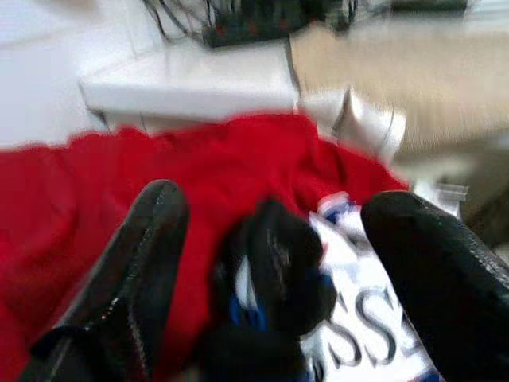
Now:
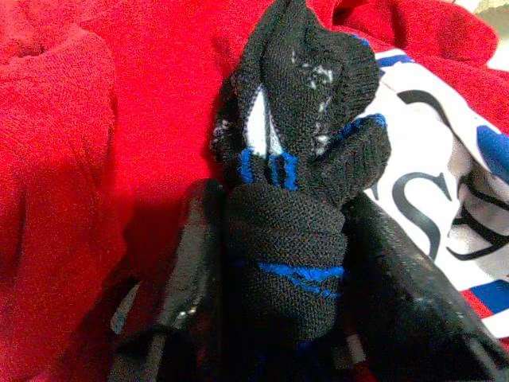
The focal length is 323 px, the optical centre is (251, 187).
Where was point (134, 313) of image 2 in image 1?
on the gripper
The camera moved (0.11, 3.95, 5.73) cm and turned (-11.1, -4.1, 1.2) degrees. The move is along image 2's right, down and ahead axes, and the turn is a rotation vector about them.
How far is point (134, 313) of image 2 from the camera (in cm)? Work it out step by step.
Match in image 1: it moves with the camera, so can't triangulate
Depth ≈ 6.0 cm
